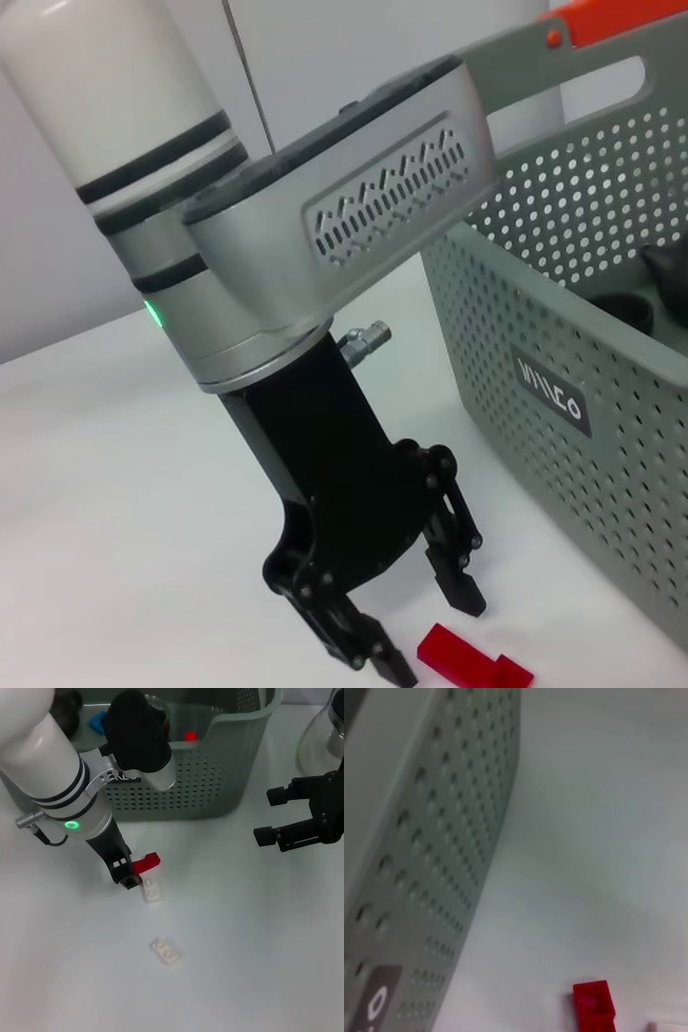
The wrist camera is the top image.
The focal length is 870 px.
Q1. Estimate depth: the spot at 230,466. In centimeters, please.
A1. Maybe 54 centimeters.

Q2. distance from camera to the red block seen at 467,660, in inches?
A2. The depth is 15 inches.

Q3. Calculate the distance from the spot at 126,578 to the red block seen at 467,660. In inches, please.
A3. My estimate is 8 inches.

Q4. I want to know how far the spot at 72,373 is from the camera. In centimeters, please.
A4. It's roughly 70 centimeters from the lens.

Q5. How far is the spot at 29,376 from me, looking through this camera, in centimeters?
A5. Approximately 72 centimeters.

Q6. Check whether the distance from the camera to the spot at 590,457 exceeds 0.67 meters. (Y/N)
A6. N.

